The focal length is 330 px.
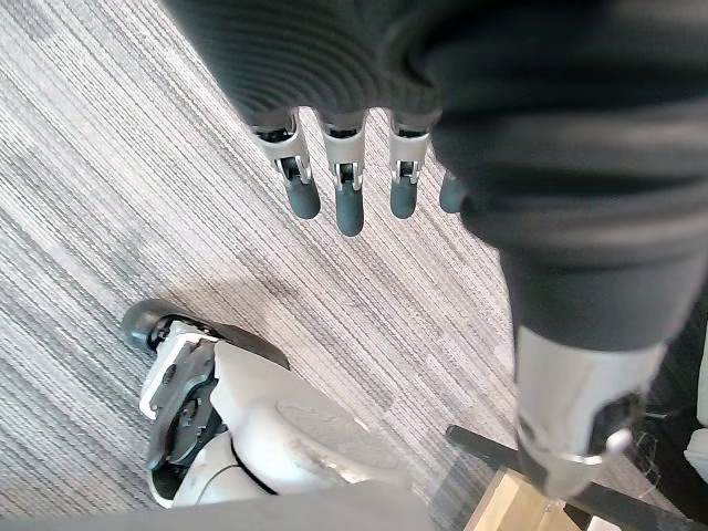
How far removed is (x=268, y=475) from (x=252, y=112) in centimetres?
10.0

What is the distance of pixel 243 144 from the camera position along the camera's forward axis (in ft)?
1.448

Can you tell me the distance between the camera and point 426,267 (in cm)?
51.4

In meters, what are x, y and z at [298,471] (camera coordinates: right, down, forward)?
(-0.018, 0.055, 0.093)

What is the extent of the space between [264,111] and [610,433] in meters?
0.102

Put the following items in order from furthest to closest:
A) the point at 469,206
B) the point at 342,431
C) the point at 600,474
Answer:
the point at 600,474 → the point at 342,431 → the point at 469,206

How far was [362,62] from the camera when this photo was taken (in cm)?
6.2

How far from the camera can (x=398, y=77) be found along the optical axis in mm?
62

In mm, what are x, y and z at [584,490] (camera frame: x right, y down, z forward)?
(201, 197, 298)

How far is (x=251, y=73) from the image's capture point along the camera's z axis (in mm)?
69

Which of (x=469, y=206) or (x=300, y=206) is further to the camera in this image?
(x=300, y=206)

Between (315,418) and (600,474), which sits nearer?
(315,418)

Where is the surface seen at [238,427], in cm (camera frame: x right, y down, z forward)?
(-4.1, 5.1, 10.9)

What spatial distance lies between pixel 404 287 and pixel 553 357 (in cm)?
44.1

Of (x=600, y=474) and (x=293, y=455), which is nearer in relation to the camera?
(x=293, y=455)

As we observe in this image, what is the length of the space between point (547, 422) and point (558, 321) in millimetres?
24

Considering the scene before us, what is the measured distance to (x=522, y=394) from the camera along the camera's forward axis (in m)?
0.070

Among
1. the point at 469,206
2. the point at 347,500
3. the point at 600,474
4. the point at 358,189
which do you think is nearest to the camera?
the point at 469,206

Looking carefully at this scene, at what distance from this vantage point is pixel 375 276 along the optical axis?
19.16 inches

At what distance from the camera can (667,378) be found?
617 mm

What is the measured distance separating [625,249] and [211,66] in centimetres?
8.1

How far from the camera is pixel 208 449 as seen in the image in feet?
0.399
